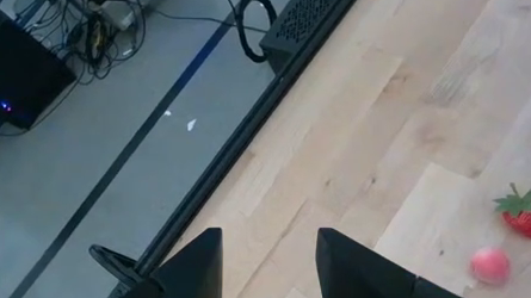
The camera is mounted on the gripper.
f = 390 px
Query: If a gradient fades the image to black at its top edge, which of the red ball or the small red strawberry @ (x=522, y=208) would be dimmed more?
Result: the small red strawberry
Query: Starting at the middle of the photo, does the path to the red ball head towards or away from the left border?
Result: away from
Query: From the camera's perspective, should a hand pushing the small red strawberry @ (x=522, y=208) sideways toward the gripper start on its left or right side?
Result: right
